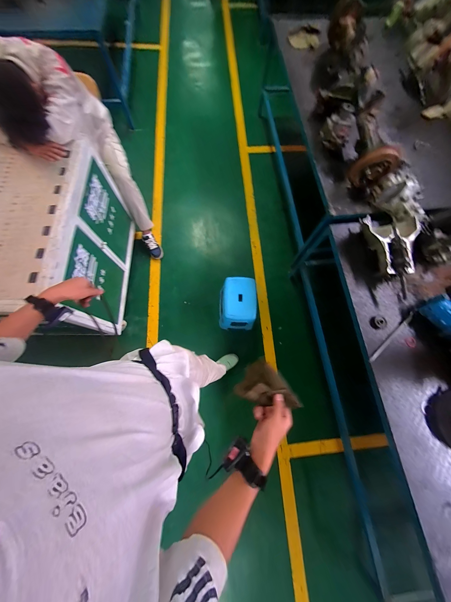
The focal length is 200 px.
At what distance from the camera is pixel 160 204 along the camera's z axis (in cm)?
186.5

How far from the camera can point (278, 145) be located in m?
1.97

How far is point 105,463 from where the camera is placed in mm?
244

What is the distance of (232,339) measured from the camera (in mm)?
1603

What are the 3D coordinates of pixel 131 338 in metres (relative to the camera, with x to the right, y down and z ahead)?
(-0.715, 0.285, 1.512)

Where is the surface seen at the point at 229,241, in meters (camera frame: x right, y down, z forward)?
(0.037, -0.537, 1.777)

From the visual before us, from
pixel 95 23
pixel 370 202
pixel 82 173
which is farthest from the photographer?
pixel 95 23

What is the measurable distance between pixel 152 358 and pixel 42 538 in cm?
42.4

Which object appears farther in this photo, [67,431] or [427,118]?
[427,118]

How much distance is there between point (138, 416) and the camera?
1.138ft

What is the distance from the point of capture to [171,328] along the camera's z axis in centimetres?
158.4

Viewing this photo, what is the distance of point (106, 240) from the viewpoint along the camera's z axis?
1.25 m

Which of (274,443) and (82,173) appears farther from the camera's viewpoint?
(82,173)

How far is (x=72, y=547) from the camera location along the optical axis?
0.571 ft

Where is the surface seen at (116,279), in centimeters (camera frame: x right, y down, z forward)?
(-72.1, -13.9, 130.5)

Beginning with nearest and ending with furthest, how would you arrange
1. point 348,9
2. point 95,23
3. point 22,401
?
point 22,401 → point 348,9 → point 95,23

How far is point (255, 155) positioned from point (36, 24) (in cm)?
165.3

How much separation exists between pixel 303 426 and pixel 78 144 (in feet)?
7.23

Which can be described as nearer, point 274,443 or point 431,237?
point 274,443

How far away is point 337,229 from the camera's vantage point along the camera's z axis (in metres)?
1.06

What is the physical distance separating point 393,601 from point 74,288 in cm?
206.0

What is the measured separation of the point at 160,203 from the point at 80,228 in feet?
3.43

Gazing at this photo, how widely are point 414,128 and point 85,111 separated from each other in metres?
1.91
